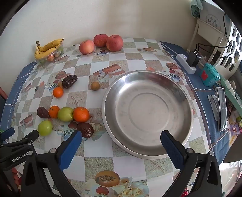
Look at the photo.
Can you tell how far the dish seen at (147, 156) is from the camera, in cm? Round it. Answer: about 15 cm
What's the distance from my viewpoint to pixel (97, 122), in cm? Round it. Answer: about 21 cm
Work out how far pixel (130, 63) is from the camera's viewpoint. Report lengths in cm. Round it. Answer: about 30 cm
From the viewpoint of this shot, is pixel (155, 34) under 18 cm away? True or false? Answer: false
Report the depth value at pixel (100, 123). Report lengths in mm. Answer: about 212 mm
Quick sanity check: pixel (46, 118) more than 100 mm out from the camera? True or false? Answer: true
